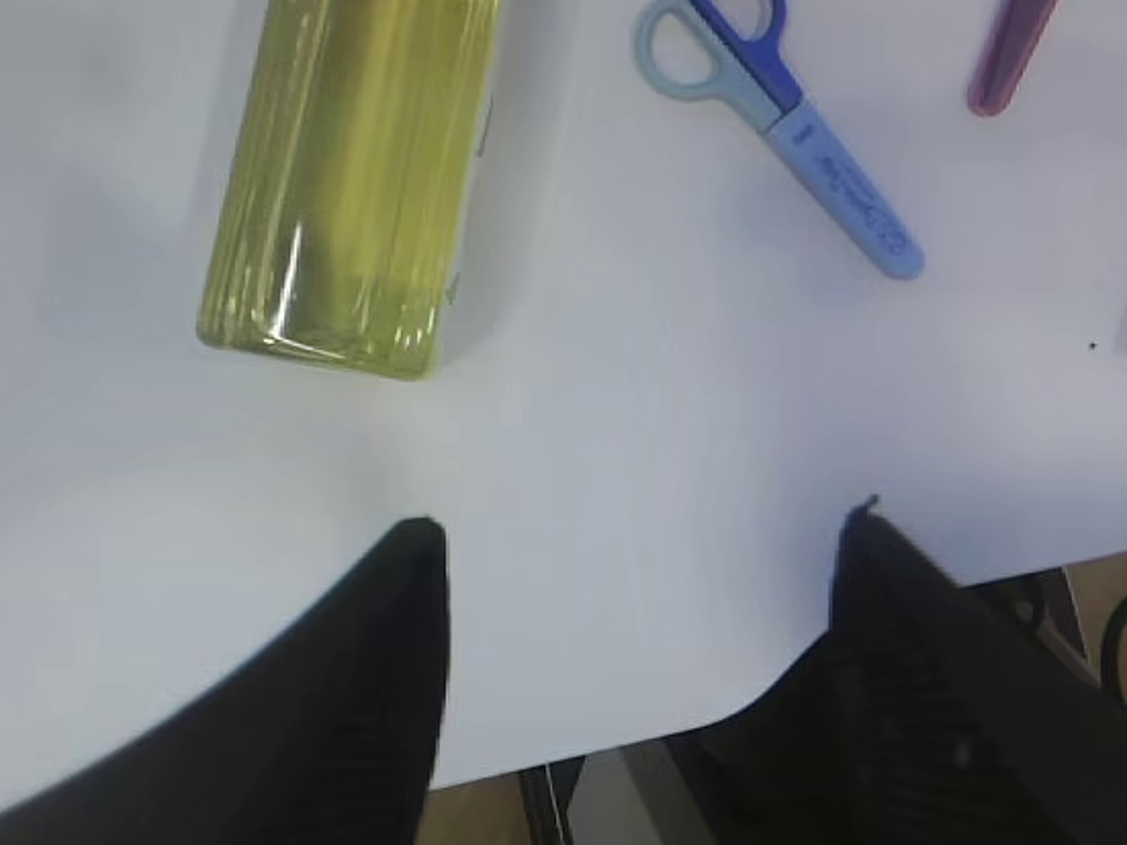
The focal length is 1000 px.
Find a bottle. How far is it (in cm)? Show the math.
Position in the image: (369, 117)
Endpoints: (251, 84), (481, 132)
Apparent size = √((481 − 251)² + (132 − 84)²) = 235 px
Actual size ≈ 5.9 cm
Distance = focal length × actual size ÷ apparent size = 1000 × 5.9 ÷ 235 = 25.1 cm
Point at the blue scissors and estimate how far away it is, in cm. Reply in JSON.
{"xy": [778, 109], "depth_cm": 32.4}
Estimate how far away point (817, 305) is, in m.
0.327
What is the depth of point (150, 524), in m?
0.295
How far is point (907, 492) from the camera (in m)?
0.326
